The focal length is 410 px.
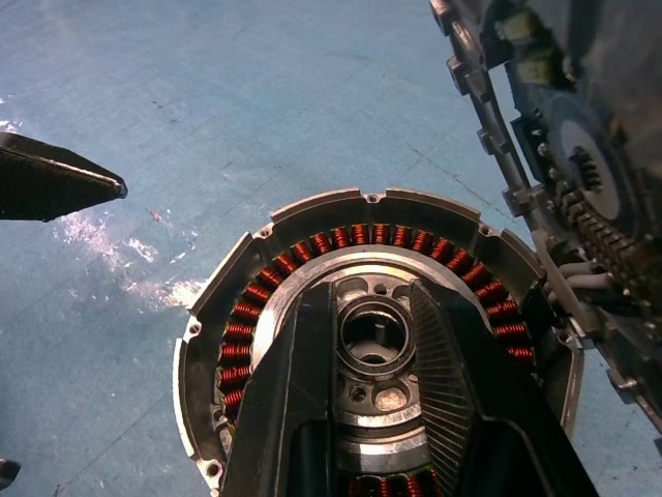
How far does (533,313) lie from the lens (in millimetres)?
97

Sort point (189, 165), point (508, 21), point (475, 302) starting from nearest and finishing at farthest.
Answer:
point (508, 21)
point (475, 302)
point (189, 165)

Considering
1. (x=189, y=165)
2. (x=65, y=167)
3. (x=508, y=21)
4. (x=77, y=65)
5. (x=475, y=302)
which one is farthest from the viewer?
(x=77, y=65)

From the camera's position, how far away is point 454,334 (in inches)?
2.84

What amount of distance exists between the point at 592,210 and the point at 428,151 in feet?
0.45

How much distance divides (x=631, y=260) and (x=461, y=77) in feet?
0.17

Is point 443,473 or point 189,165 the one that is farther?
point 189,165

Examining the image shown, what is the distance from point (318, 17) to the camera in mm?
291

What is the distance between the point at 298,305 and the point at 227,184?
0.13m

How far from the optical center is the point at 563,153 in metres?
0.07

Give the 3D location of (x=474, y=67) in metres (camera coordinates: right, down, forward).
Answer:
(0.032, -0.038, 0.086)

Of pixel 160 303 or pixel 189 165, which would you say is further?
pixel 189 165

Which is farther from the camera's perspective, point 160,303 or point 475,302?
point 160,303

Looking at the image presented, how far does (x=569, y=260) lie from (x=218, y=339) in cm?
8.6

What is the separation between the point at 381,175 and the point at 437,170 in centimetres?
2.7

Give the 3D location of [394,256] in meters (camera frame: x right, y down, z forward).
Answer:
(0.018, 0.002, 0.106)

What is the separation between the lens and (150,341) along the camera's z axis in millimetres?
155

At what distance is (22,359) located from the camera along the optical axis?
0.16 m

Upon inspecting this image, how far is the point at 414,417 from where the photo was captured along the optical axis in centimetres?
8.6

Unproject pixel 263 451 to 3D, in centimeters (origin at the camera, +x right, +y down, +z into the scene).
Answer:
(-0.9, 2.9, 5.7)

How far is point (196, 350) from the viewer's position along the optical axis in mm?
106

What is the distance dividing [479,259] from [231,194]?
0.415ft

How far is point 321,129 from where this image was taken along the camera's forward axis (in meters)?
0.22
